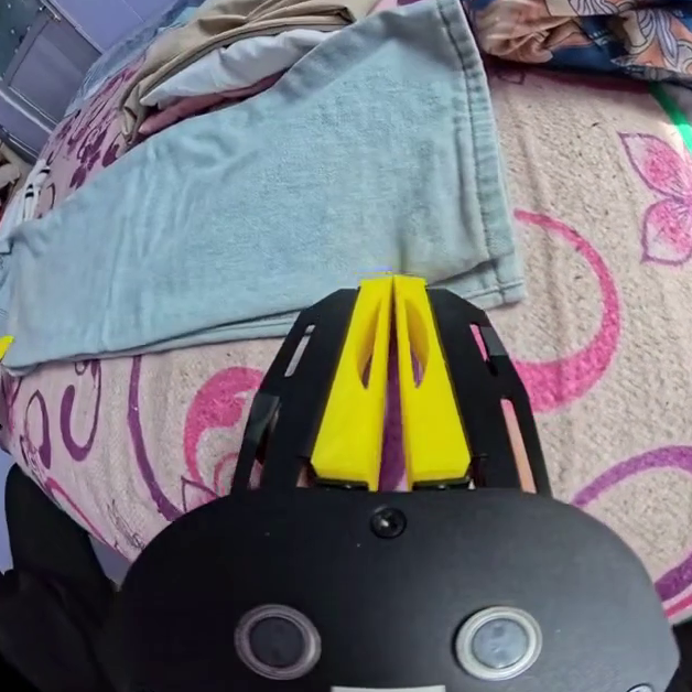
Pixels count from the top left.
viewer distance to point (285,183): 9 inches
range point (285,183) to point (345,55): 5 inches
point (345,55) z distance from camera: 7 inches
camera depth of point (532,19): 4 inches
3D distance between point (389,35) and point (604,129): 7 inches
point (389,35) distance to camera: 7 inches
point (604,129) depth from viewpoint: 5 inches
